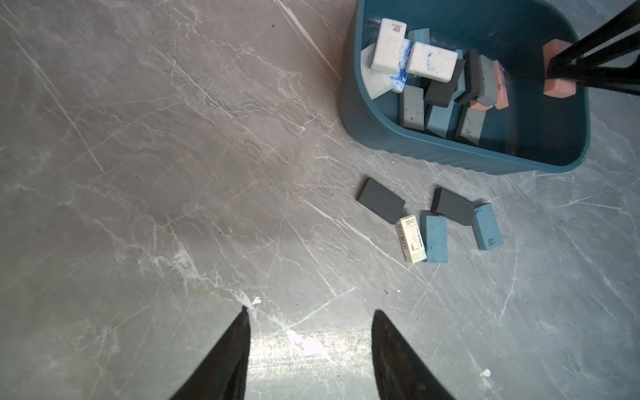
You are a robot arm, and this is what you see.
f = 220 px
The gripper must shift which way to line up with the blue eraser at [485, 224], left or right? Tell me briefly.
Going by the photo, right.
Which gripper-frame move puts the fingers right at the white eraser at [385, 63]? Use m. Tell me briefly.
Roughly 0.068 metres right, 0.098 metres up and 0.178 metres forward.
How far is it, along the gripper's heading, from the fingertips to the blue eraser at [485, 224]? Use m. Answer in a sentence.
It's 0.141 metres.
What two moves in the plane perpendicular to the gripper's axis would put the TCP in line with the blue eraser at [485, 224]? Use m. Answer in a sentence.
The in-plane displacement from the gripper axis to the blue eraser at [485, 224] amounts to 0.187 metres right and 0.046 metres down.
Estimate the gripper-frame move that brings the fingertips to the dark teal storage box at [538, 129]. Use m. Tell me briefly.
Approximately 0.252 metres right, 0.037 metres up and 0.192 metres forward.
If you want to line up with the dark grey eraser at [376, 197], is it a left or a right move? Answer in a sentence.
I'd say right.
